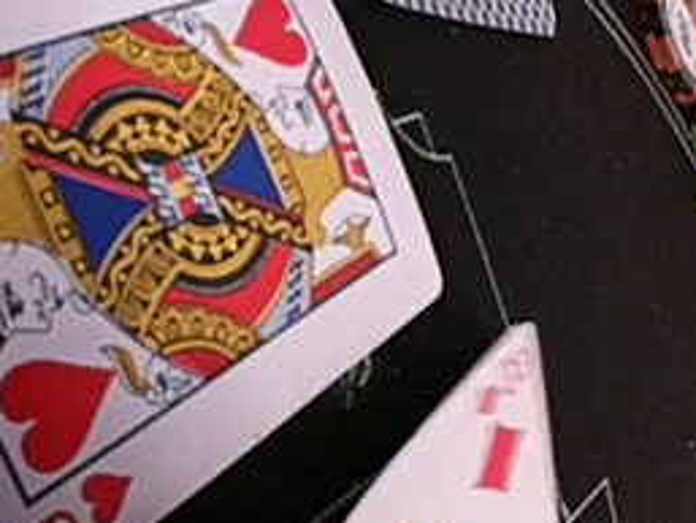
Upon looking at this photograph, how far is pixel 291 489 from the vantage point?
112mm

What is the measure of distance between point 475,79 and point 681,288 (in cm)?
9.3

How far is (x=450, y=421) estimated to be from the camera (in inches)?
4.80

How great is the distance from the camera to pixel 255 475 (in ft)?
0.354

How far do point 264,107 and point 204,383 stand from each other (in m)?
0.038

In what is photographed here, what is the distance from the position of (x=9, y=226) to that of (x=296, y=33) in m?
0.055

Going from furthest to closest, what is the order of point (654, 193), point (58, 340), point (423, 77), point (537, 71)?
point (654, 193)
point (537, 71)
point (423, 77)
point (58, 340)

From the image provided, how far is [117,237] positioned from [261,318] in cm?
2.2

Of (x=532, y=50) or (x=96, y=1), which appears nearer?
(x=96, y=1)

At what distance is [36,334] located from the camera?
0.088 metres

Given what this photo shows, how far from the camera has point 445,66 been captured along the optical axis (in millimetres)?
158

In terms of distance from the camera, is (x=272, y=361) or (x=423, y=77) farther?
(x=423, y=77)

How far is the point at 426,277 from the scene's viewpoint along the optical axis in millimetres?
139

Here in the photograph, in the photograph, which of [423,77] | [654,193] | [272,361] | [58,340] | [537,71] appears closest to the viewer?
[58,340]

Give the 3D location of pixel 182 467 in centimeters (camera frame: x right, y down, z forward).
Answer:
(-1.8, 2.3, 9.9)

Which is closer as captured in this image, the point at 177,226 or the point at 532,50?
the point at 177,226

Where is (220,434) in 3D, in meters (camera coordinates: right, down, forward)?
(-0.015, 0.020, 0.104)

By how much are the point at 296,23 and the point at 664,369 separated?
5.03 inches

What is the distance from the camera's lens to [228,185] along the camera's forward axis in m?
0.111

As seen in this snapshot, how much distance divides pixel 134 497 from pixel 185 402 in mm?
13

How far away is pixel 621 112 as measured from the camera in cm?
21.5

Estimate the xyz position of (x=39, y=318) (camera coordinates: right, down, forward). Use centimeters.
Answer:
(-3.1, 0.6, 8.9)

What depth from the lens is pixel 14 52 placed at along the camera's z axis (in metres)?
0.092
